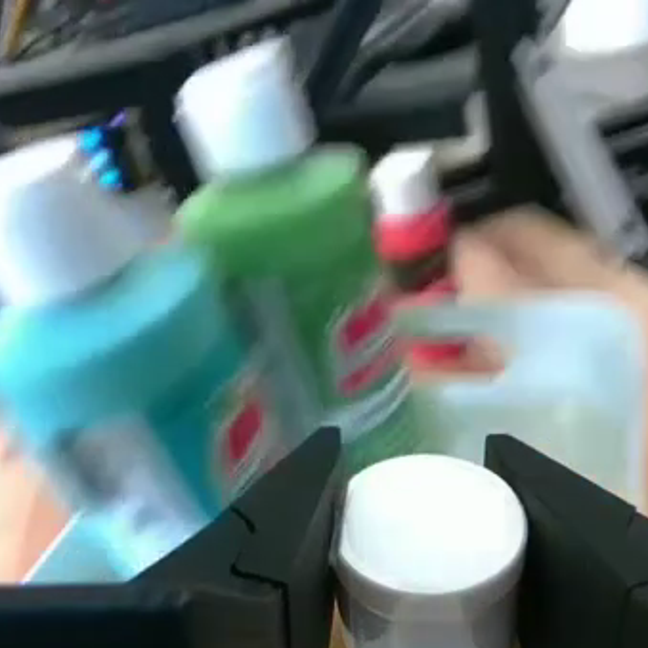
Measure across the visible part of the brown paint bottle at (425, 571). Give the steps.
Real size ~ 2.4 cm
Edge pixels: (335, 571), (520, 571)
Size in the image = 520 - 335 = 185 px
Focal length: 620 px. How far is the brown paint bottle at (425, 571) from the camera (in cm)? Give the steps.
Distance from the camera = focal length * real size / size in the image = 620 * 2.4 / 185 = 8.0 cm
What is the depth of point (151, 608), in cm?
3.5
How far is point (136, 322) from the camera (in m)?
0.110
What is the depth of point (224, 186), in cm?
14.8
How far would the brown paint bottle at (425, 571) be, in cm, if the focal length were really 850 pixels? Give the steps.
Distance from the camera = focal length * real size / size in the image = 850 * 2.4 / 185 = 11.0 cm
